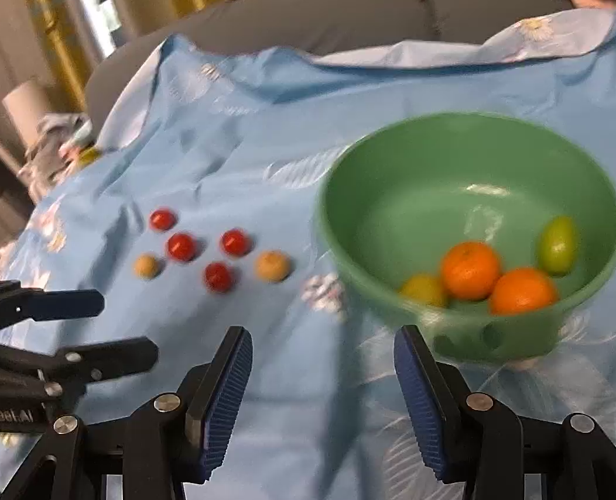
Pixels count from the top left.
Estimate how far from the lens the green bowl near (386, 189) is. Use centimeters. It's about 29.7 centimeters away.
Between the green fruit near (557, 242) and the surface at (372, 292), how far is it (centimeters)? Around 14.8 centimeters.
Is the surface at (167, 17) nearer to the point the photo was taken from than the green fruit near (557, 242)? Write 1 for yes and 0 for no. 0
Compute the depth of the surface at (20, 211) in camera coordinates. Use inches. That's 45.7 inches.
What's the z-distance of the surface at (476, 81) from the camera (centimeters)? Close to 46.8 centimeters.
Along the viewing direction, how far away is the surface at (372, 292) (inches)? About 6.8 inches from the camera.
